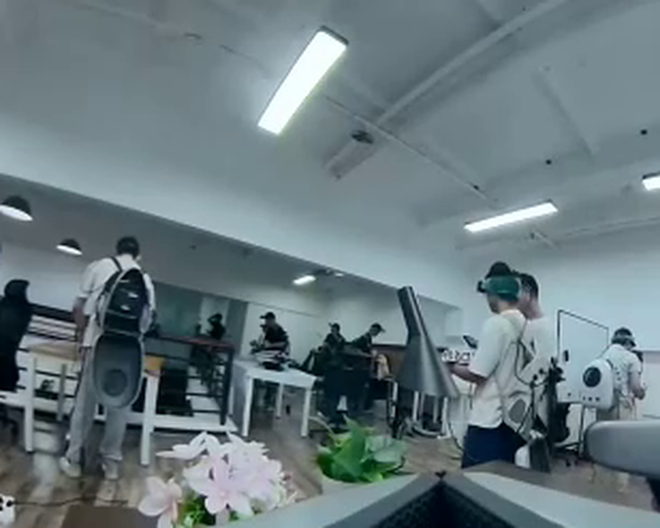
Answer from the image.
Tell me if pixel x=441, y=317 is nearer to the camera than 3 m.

no

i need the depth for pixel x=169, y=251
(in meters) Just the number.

5.40

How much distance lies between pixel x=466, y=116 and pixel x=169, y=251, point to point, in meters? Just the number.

4.78

